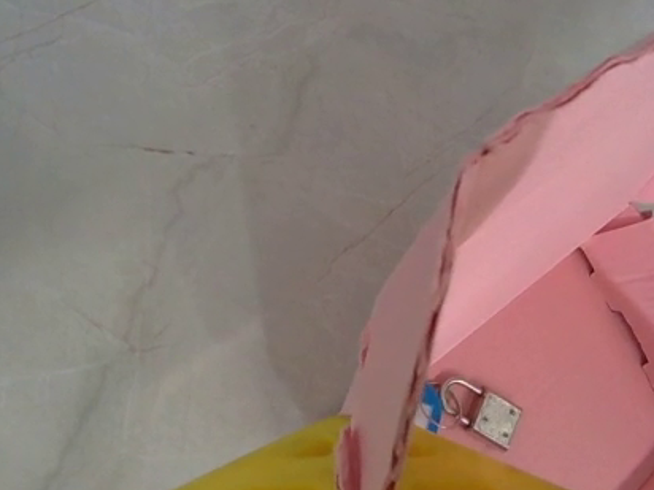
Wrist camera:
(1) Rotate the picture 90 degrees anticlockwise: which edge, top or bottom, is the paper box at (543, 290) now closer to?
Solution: top
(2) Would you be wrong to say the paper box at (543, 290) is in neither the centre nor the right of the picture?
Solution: yes
